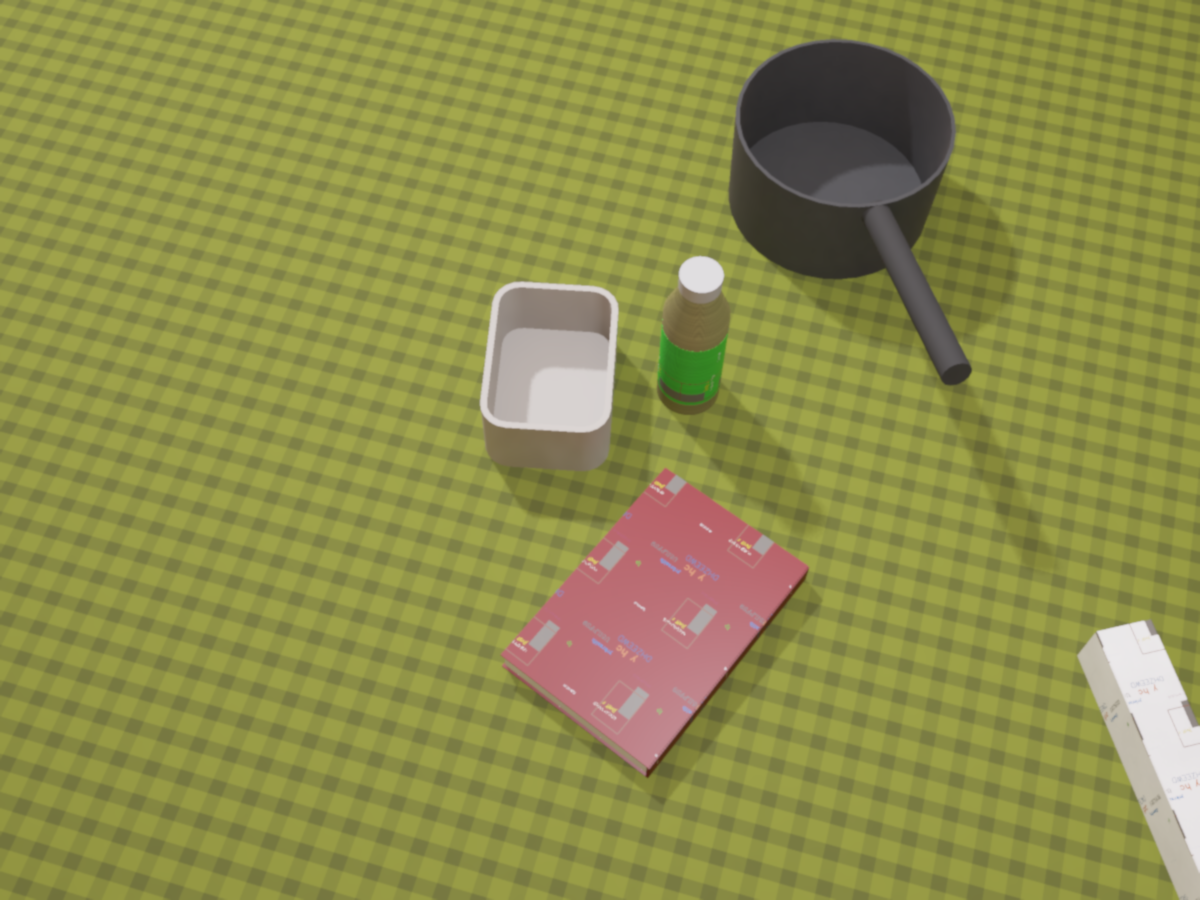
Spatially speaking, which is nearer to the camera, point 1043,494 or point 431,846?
point 431,846

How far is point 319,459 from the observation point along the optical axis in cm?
110.8

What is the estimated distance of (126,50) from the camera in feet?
4.285

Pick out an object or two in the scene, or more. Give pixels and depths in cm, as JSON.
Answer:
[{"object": "book", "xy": [654, 620], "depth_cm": 102.5}, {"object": "bottle", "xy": [693, 339], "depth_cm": 104.1}]

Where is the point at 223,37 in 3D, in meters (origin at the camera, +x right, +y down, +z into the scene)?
(-0.332, -0.364, 1.315)

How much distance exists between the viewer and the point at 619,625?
40.26 inches

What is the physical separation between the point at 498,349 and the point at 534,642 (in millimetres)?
239

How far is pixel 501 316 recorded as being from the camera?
1131 mm

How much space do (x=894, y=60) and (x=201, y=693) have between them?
0.718 meters

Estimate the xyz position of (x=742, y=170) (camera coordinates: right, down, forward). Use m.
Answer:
(0.111, -0.217, 1.158)

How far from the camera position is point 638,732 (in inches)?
38.80

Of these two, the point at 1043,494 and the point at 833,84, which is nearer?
the point at 1043,494

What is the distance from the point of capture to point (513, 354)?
1.152 meters

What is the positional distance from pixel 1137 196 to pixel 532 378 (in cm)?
53.2

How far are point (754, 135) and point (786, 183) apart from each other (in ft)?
0.163

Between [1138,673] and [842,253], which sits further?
[842,253]

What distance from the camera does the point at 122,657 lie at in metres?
1.030

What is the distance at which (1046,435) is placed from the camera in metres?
1.125
